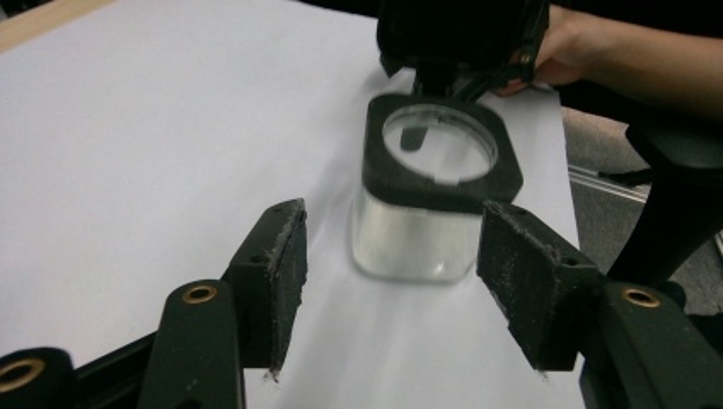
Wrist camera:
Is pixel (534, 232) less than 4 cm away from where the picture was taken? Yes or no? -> No.
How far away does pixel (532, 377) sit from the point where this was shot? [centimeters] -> 19.0 cm.
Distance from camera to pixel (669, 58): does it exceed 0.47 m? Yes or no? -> No.
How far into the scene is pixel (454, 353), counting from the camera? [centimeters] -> 19.4 cm.
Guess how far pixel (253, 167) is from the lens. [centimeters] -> 26.9 cm.
